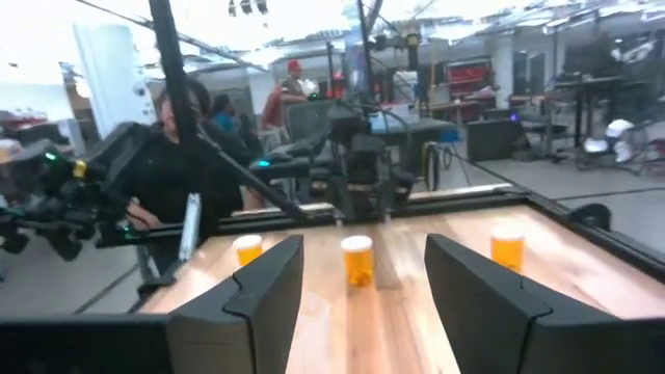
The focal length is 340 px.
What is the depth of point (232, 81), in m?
4.304
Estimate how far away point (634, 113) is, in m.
3.607
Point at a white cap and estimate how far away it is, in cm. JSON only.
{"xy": [356, 243], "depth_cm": 50.1}
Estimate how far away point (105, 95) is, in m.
3.842
